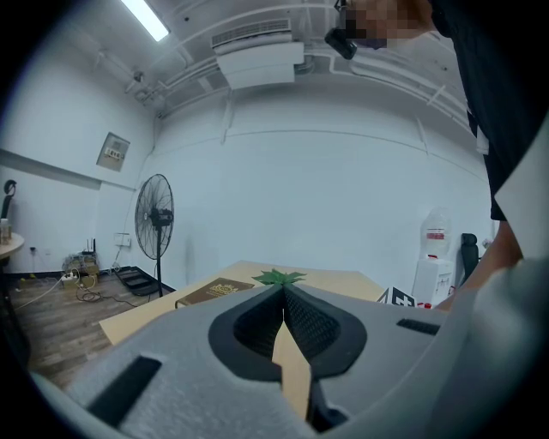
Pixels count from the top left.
pixel (211, 117) camera range (centimetres):
149.2
estimated depth of pixel (248, 267) (centimetres):
90.5
pixel (355, 266) vs pixel (346, 273) nearer:
pixel (346, 273)
pixel (357, 256) or pixel (226, 225) in front:
pixel (357, 256)
pixel (293, 174) distance to camera (centimetres):
121.5
distance from pixel (293, 174) to pixel (346, 273) (centimetres):
99.0
